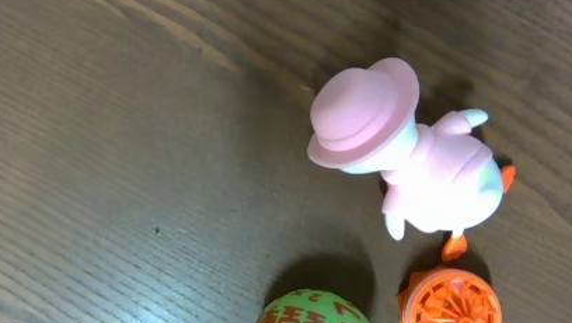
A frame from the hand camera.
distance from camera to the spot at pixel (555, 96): 0.28 metres
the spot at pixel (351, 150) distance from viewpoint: 0.22 metres
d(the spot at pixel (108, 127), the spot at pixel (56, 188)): 0.05 metres
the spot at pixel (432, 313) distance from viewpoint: 0.25 metres
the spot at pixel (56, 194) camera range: 0.26 metres
